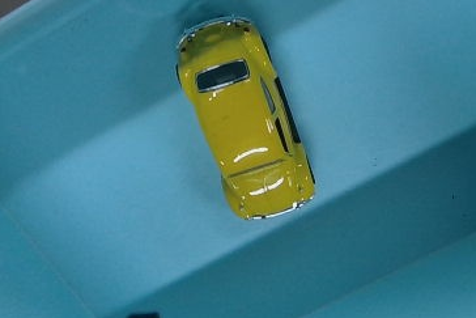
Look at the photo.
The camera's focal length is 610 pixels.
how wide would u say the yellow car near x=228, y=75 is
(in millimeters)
42

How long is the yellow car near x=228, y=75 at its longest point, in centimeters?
10.2

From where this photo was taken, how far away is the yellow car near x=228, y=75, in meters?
0.277

